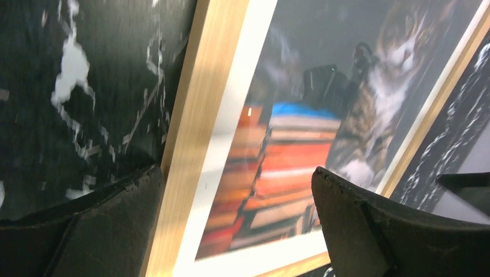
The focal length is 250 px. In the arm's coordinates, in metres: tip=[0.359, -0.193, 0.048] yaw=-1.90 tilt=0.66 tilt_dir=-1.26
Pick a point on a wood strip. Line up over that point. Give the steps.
Wood strip: pixel (220, 14)
Going straight down, the gripper lands at: (218, 153)
Error right in the image ≈ 0.003 m
Error up in the image ≈ 0.084 m
Image right, in the arm's axes = (cos(yaw), sin(yaw)) = (cos(-1.90), sin(-1.90)) = (-0.323, -0.946)
Image up, in the arm's axes = (-sin(yaw), cos(yaw)) = (0.946, -0.323)
Move = error right × image right + error up × image up = 0.003 × (-0.323, -0.946) + 0.084 × (0.946, -0.323) = (0.078, -0.030) m
New position = tip + move = (0.359, -0.193) + (0.078, -0.030) = (0.437, -0.223) m
Length of the move = √(0.078² + (-0.030)²) = 0.084 m
Lined up before the move (within 0.02 m)? 0.084 ≥ 0.02, so no
